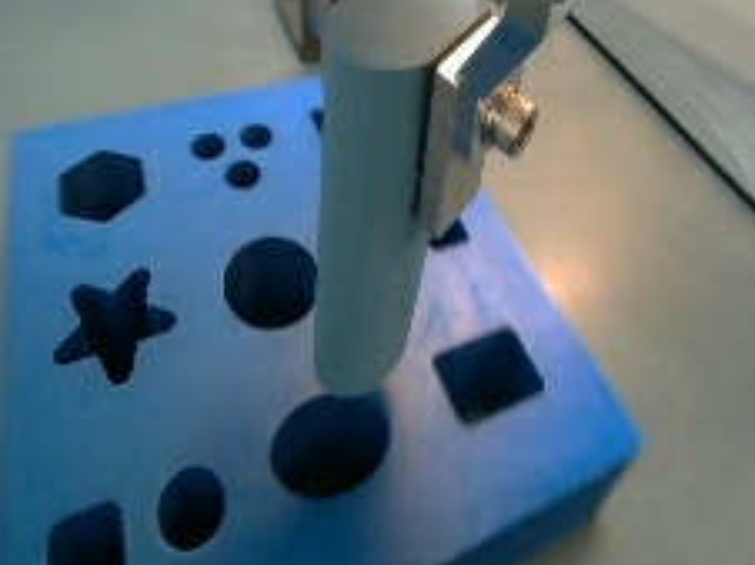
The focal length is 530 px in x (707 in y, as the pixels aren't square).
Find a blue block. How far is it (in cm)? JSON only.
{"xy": [182, 499], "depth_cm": 18.9}
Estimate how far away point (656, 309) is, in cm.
32.2
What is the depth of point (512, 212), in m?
0.36
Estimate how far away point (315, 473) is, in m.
0.23
